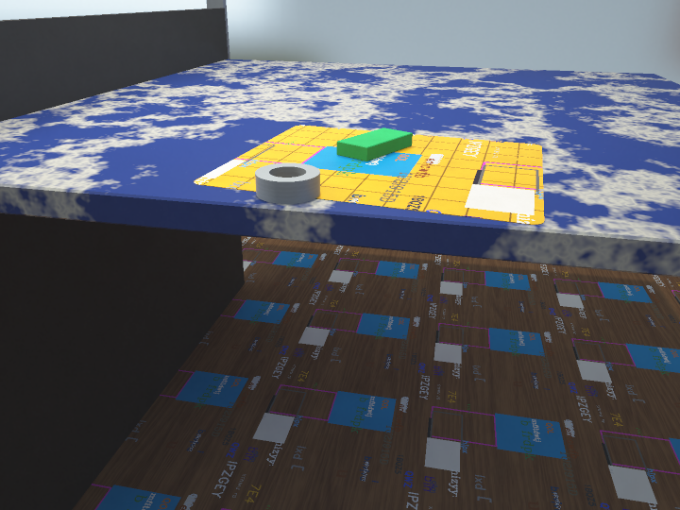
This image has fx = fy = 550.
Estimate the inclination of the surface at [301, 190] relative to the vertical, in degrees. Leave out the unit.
0

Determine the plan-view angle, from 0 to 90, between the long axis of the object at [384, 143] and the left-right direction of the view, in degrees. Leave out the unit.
51

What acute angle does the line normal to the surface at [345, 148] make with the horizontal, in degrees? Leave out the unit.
1

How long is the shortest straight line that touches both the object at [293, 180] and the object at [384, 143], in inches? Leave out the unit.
3.8

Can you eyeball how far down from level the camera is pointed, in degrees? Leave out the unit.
25

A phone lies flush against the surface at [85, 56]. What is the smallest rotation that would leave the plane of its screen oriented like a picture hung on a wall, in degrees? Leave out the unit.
0

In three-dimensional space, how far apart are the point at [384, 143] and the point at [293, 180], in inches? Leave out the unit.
6.8

